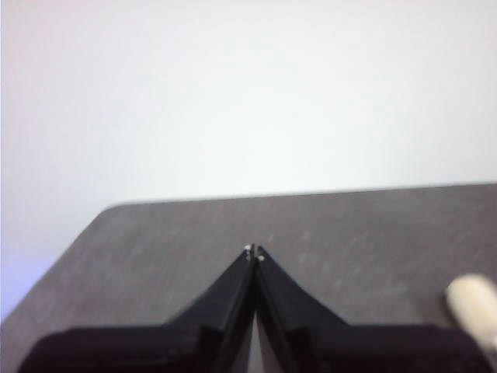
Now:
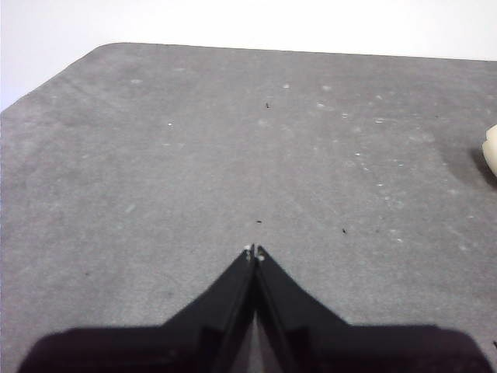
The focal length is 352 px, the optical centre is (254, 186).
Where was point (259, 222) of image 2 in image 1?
out of view
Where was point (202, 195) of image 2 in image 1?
out of view
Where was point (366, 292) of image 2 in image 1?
out of view
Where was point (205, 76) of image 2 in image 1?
[199, 236]
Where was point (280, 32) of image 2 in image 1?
[261, 183]
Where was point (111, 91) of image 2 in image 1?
[116, 267]
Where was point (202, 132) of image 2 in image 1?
hidden
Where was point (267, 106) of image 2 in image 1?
hidden
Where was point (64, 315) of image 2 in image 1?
out of view
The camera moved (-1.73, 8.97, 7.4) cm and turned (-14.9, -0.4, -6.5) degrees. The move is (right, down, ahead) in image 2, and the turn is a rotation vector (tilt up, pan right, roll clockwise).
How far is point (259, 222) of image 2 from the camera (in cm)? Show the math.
Match in image 1: out of view, so can't triangulate
Estimated depth: about 29.6 cm
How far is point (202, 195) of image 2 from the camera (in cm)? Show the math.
Match in image 1: out of view, so can't triangulate
Estimated depth: about 32.1 cm
